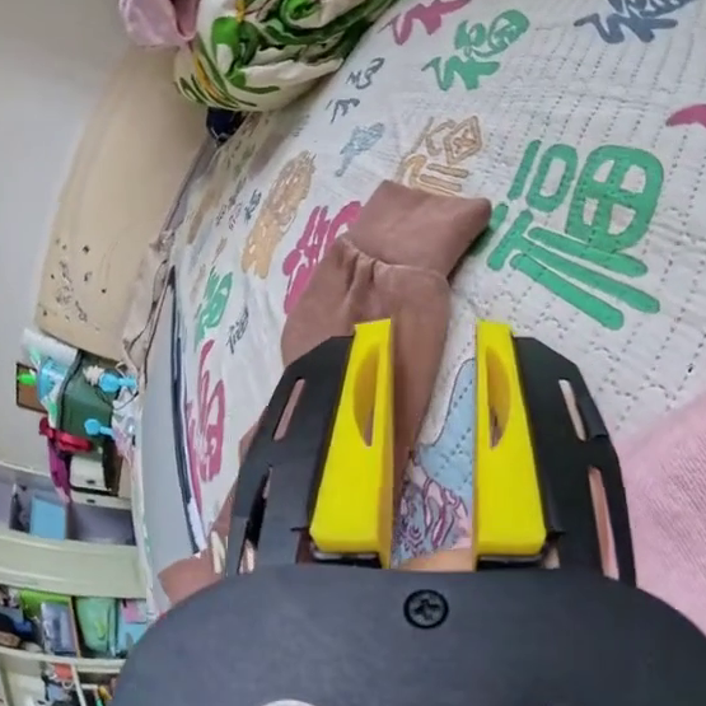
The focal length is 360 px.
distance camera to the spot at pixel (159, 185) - 80.5in
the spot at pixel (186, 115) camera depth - 72.8in
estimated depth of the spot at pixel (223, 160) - 57.2in
